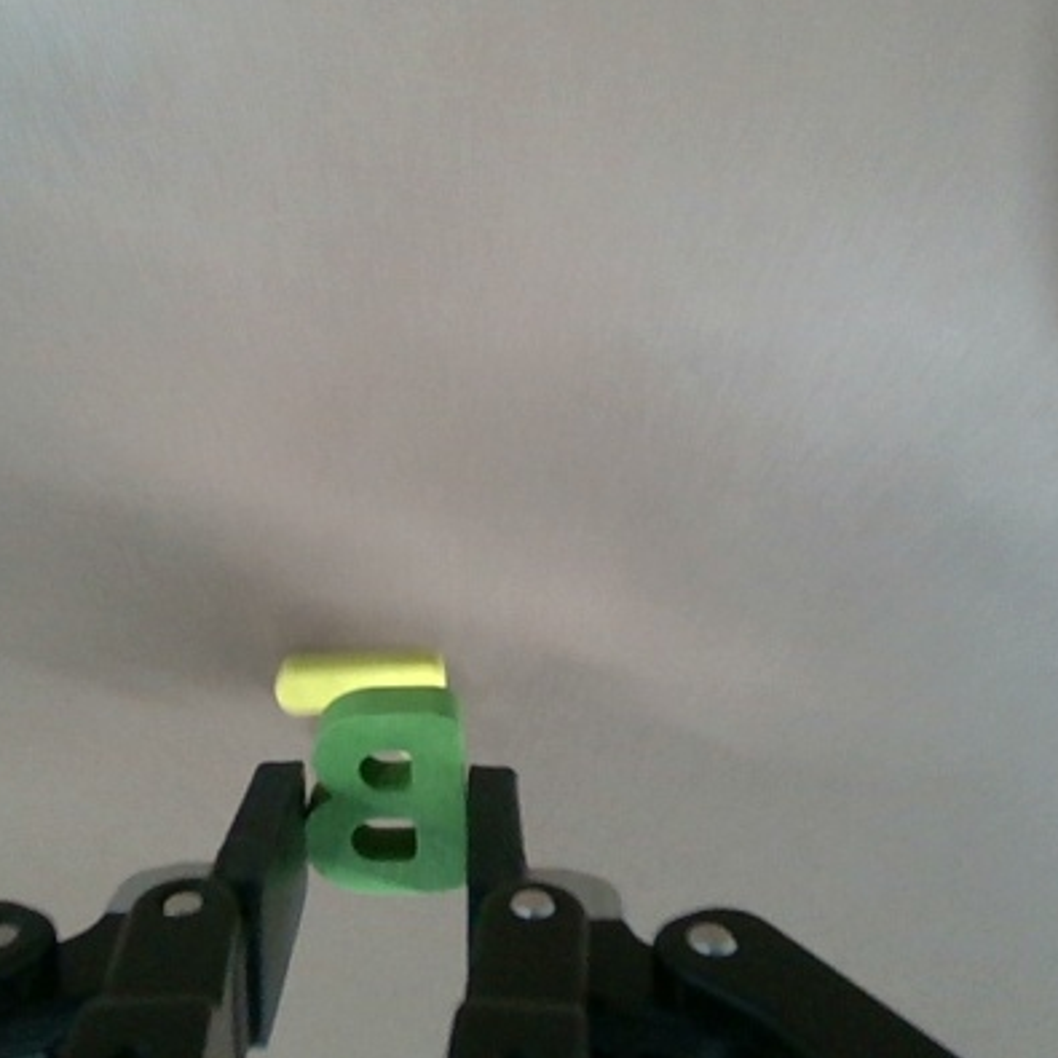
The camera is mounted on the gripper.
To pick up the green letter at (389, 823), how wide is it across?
2.2cm.
